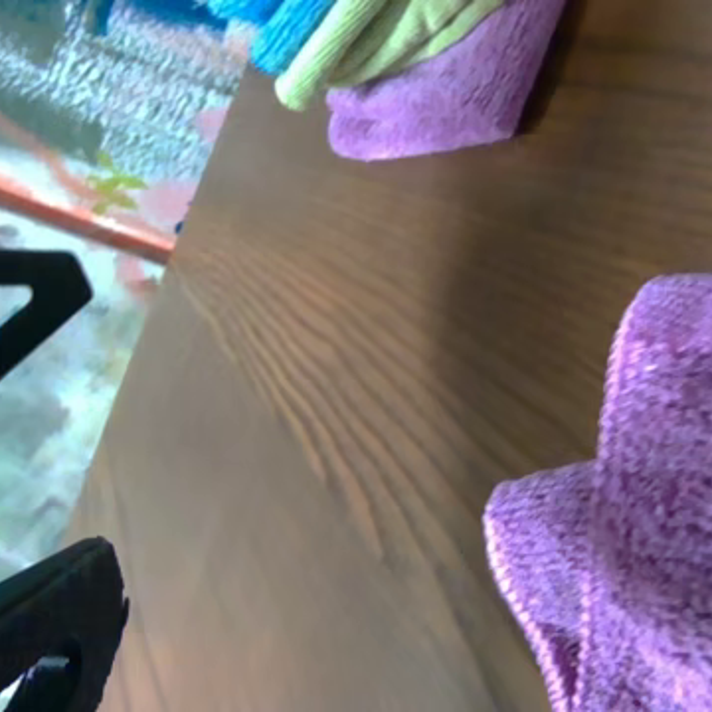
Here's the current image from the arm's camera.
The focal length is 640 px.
**Question:** Say whether the green cloth located at (378, 36) is left of the gripper.
**Answer:** yes

**Question:** Compute the distance along the gripper's forward axis from the finger tips to the green cloth located at (378, 36).
**Answer:** around 244 mm

**Question:** How much up-down offset separates the green cloth located at (378, 36) from the TCP's approach line in the tool frame?
**Answer:** 81 mm up

